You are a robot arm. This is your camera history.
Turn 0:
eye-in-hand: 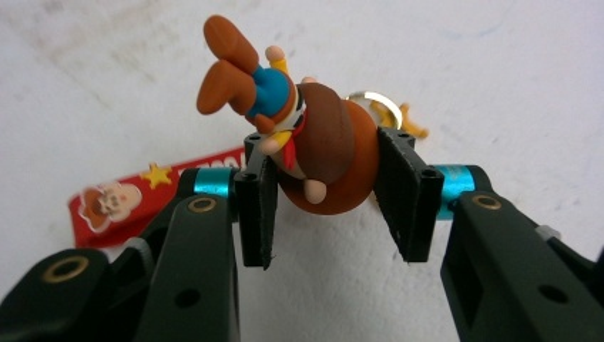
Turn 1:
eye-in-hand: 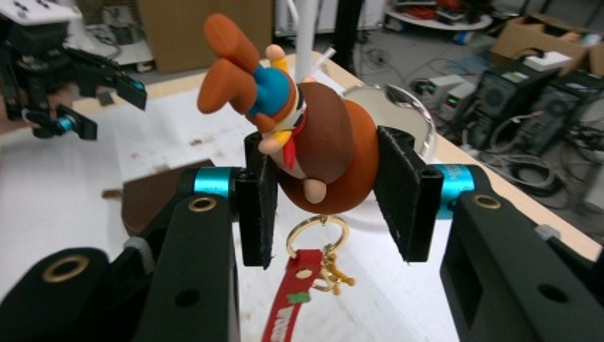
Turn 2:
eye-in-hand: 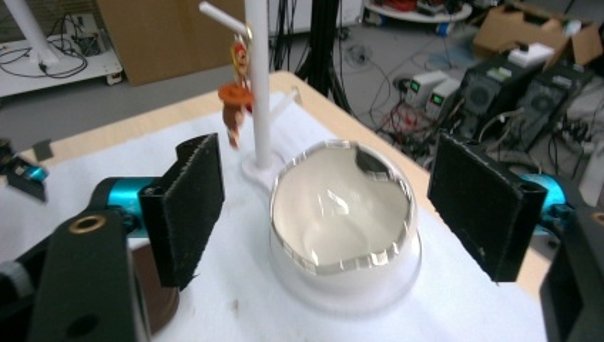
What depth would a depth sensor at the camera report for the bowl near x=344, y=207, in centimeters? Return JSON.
{"estimate_cm": 32.2}
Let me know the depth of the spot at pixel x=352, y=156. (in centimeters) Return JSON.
{"estimate_cm": 30.2}
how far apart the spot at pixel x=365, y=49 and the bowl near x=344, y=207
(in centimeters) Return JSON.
{"estimate_cm": 216.1}
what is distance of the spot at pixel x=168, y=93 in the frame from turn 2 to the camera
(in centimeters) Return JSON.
{"estimate_cm": 168.7}
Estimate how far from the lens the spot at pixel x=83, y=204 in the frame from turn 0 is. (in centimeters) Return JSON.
{"estimate_cm": 8.7}
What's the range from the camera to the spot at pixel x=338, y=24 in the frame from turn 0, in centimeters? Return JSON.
{"estimate_cm": 18.7}
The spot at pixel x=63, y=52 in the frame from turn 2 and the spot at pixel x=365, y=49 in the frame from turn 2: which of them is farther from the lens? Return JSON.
{"estimate": "spot at pixel x=365, y=49 in the frame from turn 2"}
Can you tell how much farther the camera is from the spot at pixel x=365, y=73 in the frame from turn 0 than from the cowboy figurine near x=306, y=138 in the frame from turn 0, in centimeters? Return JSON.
{"estimate_cm": 8.9}
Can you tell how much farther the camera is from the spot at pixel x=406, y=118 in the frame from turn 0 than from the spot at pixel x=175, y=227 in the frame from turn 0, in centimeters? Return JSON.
{"estimate_cm": 9.2}
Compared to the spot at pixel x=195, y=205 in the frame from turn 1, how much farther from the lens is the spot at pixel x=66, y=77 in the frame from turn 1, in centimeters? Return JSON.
{"estimate_cm": 27.0}
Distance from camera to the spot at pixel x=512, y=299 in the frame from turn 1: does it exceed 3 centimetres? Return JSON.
{"estimate": true}
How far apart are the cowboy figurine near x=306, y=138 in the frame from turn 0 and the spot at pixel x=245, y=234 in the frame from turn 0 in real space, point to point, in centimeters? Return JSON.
{"estimate_cm": 2.8}
